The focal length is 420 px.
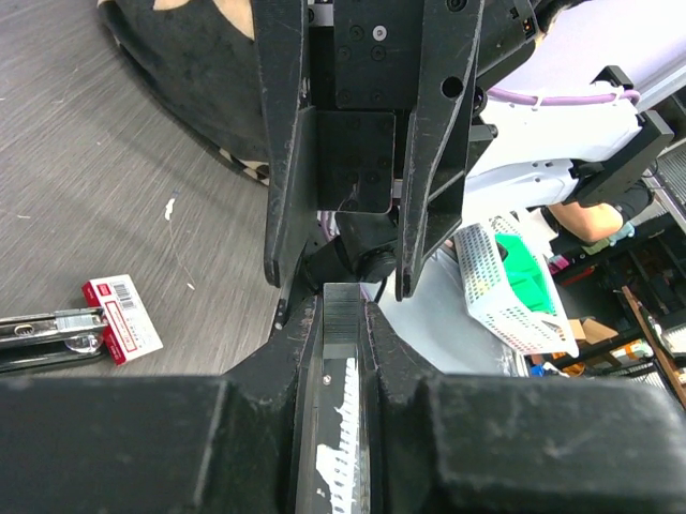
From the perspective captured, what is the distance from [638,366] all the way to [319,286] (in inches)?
134.42

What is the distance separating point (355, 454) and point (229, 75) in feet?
1.400

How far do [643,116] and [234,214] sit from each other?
431 mm

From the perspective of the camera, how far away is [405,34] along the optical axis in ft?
0.561

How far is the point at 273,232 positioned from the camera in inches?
5.79

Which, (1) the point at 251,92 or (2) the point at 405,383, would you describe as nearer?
(2) the point at 405,383

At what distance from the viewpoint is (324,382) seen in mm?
458

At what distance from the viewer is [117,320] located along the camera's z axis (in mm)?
318

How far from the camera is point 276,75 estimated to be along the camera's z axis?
16.5 centimetres

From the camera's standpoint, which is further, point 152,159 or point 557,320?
point 557,320

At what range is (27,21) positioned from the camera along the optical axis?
1.427ft

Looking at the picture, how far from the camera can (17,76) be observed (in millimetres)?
393

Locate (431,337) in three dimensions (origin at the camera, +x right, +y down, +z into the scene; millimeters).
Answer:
(139, 126, 666)

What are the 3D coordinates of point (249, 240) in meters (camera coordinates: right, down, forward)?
(-0.112, -0.022, 0.499)

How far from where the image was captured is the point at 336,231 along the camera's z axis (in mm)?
615

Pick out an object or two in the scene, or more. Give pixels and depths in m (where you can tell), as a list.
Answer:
- silvery staple strip [344, 313]: 0.149 m
- box [123, 318]: 0.323 m
- white basket [515, 284]

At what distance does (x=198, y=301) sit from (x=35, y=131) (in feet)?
0.697

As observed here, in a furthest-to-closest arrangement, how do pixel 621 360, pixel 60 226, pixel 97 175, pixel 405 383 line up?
pixel 621 360, pixel 97 175, pixel 60 226, pixel 405 383
